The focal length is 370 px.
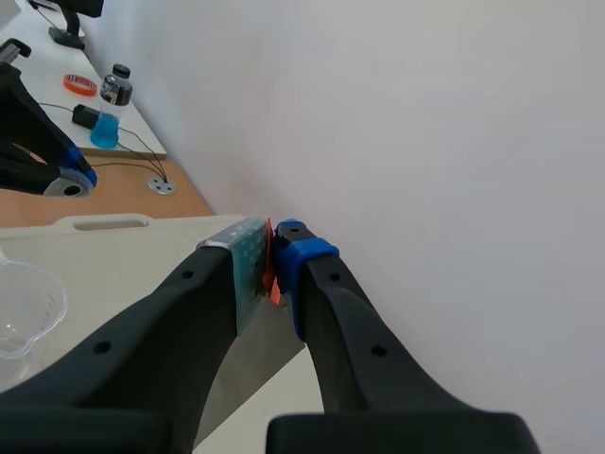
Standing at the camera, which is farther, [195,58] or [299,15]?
[195,58]

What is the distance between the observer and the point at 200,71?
1.01 meters

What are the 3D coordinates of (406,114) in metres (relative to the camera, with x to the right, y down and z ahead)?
(0.170, -0.190, 0.642)

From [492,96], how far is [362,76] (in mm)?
240

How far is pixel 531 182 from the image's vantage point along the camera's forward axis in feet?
1.73

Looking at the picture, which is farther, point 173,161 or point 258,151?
point 173,161

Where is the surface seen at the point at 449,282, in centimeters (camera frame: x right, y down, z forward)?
(23.7, 9.7, 62.0)

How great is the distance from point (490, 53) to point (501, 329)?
422mm

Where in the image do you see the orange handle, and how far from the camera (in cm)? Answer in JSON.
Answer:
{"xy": [269, 271], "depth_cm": 12.7}

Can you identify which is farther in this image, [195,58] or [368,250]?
[195,58]

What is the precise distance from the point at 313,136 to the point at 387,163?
7.27 inches

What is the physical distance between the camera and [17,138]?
25.1 centimetres

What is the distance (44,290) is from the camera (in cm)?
32.9

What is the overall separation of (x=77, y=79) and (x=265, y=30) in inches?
27.69

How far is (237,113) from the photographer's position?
0.93 meters

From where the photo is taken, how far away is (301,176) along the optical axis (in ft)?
2.67

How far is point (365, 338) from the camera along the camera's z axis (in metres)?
0.07

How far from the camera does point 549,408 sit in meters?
0.54
